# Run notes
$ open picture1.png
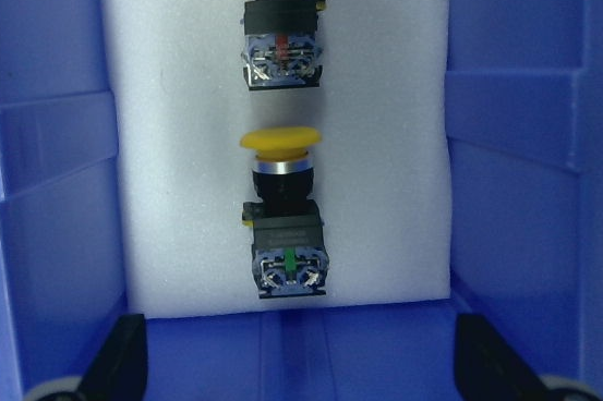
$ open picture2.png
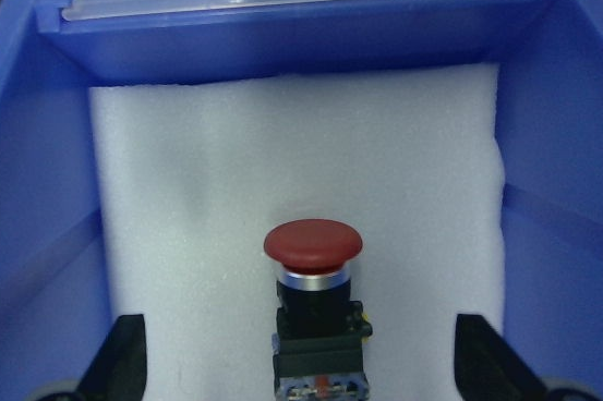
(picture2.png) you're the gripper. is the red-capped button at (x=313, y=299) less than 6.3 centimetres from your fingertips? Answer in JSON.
{"answer": true}
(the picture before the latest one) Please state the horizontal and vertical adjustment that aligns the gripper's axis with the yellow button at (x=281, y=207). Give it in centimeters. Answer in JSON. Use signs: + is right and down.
{"right_cm": -0.5, "down_cm": -1.8}
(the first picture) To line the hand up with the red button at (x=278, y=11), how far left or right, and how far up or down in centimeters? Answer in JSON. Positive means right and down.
{"right_cm": -0.7, "down_cm": -10.7}
